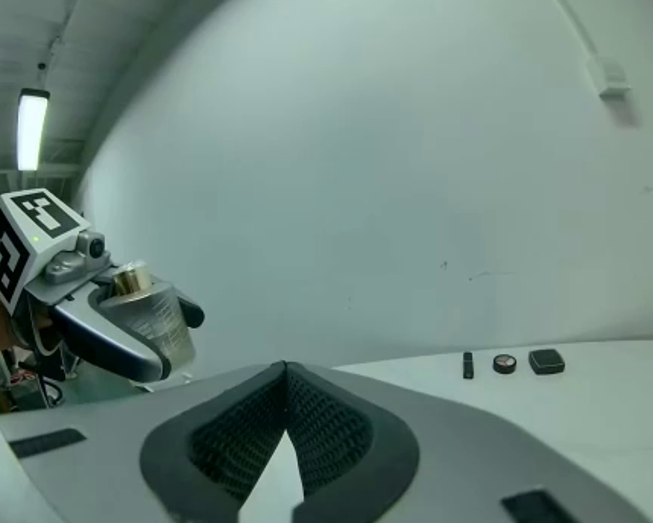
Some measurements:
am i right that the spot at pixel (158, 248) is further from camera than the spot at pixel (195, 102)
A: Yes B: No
A: Yes
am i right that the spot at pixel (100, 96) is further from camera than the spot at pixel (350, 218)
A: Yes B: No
A: Yes
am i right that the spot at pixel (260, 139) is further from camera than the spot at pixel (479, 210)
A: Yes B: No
A: Yes
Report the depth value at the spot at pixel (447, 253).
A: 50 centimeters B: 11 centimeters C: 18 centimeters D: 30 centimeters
A: 50 centimeters
